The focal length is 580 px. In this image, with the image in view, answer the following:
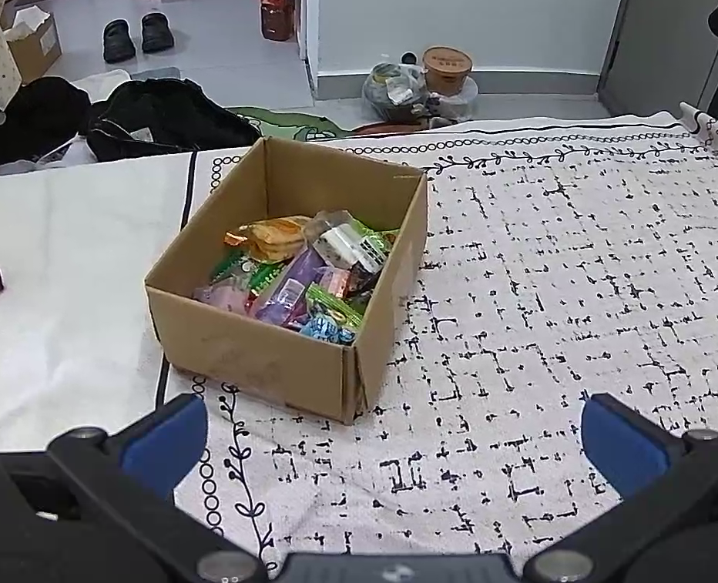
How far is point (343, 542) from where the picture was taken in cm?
34.8

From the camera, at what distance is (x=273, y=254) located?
1.555 feet

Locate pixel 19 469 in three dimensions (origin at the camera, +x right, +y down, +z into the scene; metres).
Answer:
(-0.058, 0.031, 0.082)

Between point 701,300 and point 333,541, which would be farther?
point 701,300

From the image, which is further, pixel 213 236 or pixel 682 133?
pixel 682 133

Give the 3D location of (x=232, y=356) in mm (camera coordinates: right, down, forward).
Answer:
(-88, 45, 388)

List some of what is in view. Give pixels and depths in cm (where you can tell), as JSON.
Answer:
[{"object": "patterned cloth", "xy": [595, 288], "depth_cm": 51.0}, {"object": "open cardboard box", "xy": [256, 346], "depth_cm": 37.0}, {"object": "black cable", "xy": [186, 203]}]

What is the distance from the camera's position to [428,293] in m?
0.52

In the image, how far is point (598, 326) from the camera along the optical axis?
0.48 m

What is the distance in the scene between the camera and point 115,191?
0.60m

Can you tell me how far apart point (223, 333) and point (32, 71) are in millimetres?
1814

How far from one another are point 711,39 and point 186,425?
5.001 feet

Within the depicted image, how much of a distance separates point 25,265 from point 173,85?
2.723 feet

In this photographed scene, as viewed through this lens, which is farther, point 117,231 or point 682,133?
point 682,133

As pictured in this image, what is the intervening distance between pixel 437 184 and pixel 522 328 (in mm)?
210

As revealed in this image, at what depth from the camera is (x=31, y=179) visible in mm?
607

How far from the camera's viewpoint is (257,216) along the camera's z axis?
0.54 meters

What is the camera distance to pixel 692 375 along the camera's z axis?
0.43 meters
